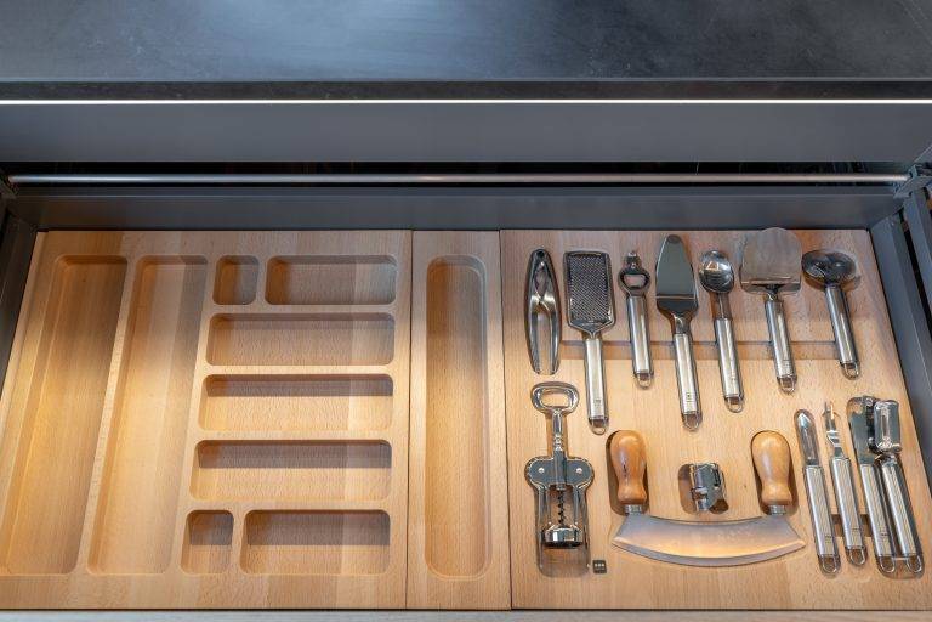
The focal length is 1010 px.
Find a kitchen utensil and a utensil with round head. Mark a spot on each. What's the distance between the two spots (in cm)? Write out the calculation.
Kitchen utensil: at (678, 316), depth: about 128.7 cm
Utensil with round head: at (723, 323), depth: about 128.2 cm
Gap across the image: about 5.6 cm
Depth gap = 128.7 - 128.2 = 0.5 cm
Distance = sqrt(gap across the image^2 + depth gap^2) = sqrt(5.6^2 + 0.5^2) = 5.6 cm
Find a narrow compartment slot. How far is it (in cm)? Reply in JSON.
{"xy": [455, 418], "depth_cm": 125.6}
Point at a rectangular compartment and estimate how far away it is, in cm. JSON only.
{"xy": [455, 429], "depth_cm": 125.1}
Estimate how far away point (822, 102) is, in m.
1.066
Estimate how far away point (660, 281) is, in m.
1.308
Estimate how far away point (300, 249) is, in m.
1.338
